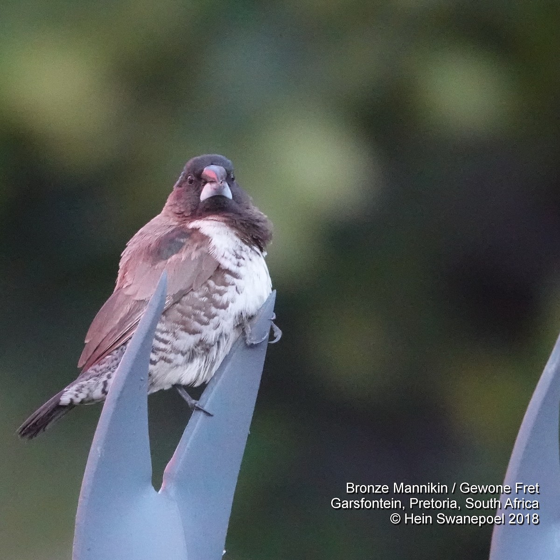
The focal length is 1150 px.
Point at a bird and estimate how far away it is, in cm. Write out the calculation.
Location: (196, 290)
Edges: (31, 438), (248, 196)
Size in the image = sqrt((248 - 31)^2 + (438 - 196)^2) = 325 px
True size: about 8.8 cm
Distance = focal length * true size / size in the image = 1150 * 8.8 / 325 = 31.1 cm
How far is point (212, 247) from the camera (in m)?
0.315
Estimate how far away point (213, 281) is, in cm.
31.2
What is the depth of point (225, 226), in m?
0.322
